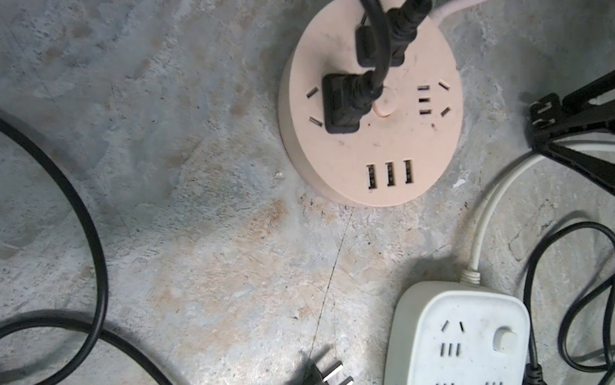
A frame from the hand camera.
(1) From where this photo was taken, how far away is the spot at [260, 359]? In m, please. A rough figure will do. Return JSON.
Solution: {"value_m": 0.19}
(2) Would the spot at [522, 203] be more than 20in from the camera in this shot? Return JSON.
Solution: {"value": false}
